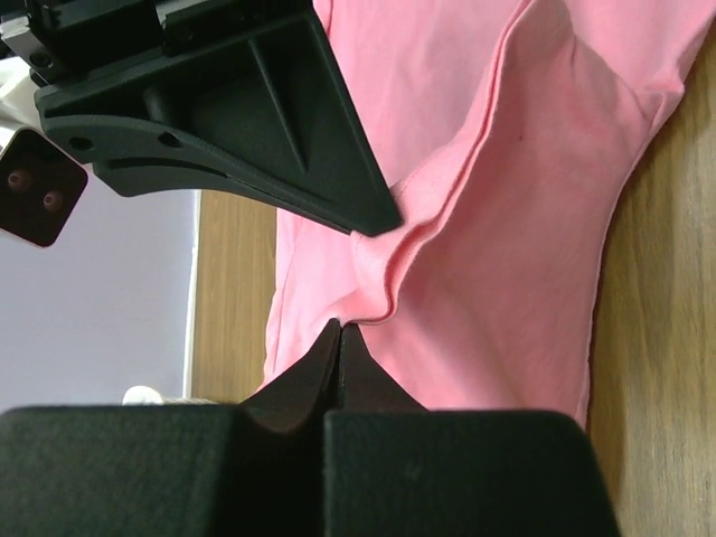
- Along the camera's viewing axis, how much farther is the point at 199,303 than the point at 288,255?
[A] 20 cm
[B] 40 cm
- A
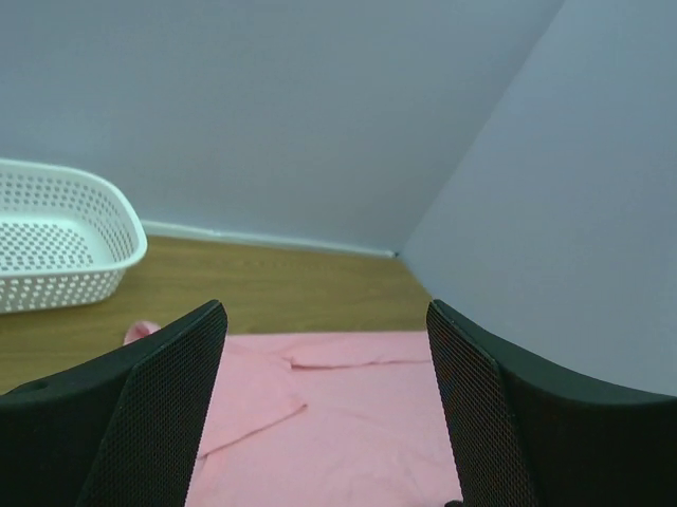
- Along the camera's viewing axis, how much farther is the point at 236,307 than the point at 384,456?
[A] 11 cm
[B] 7 cm
- A
